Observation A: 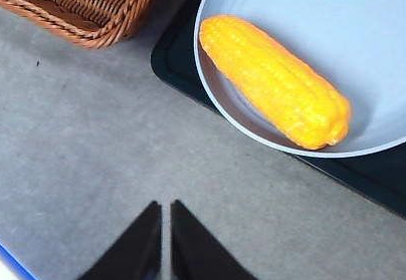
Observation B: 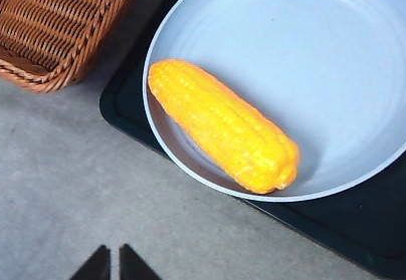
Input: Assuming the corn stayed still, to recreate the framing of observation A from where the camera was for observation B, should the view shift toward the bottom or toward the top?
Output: toward the bottom
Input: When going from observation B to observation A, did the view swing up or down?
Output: down
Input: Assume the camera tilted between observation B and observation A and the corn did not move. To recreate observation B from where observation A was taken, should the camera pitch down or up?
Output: up
